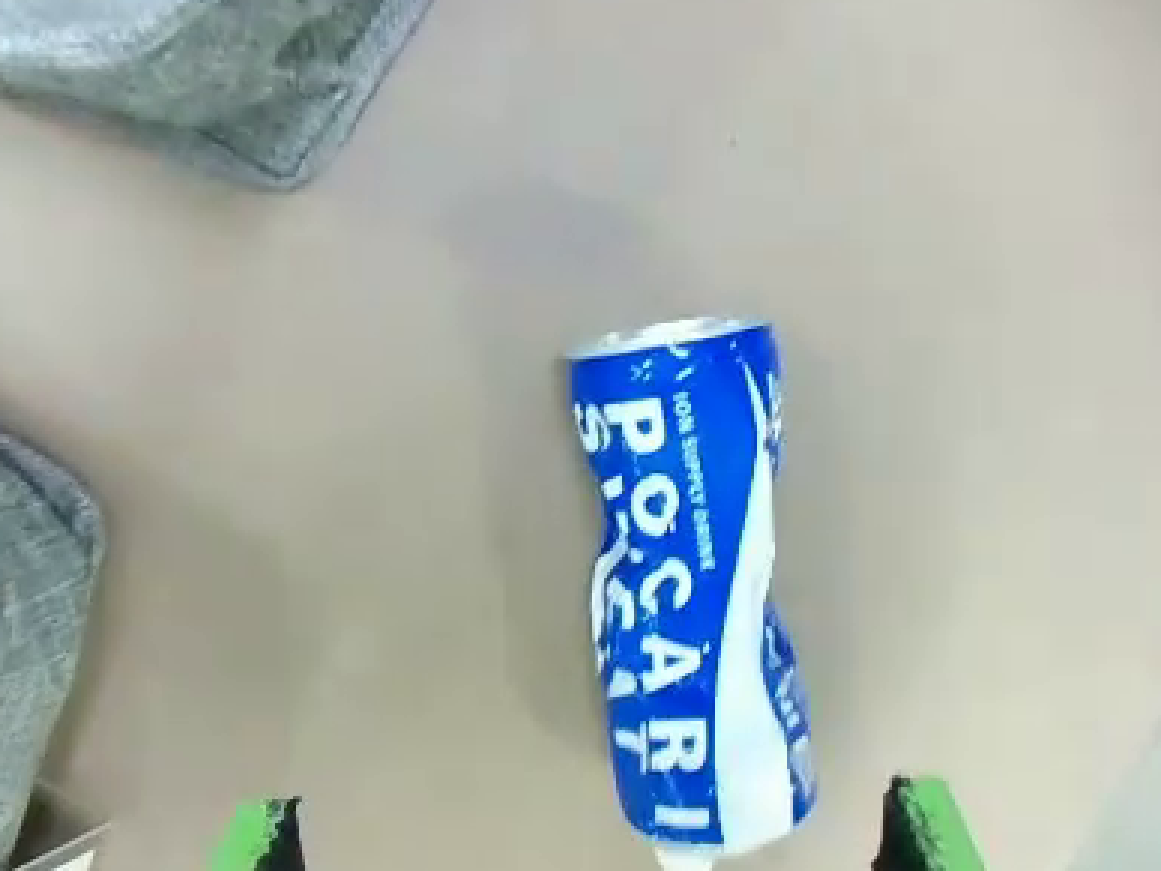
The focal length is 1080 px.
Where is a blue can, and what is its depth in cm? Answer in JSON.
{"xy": [674, 399], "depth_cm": 23.2}
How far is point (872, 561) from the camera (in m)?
0.297
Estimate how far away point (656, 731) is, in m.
0.255
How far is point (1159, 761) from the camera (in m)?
1.240
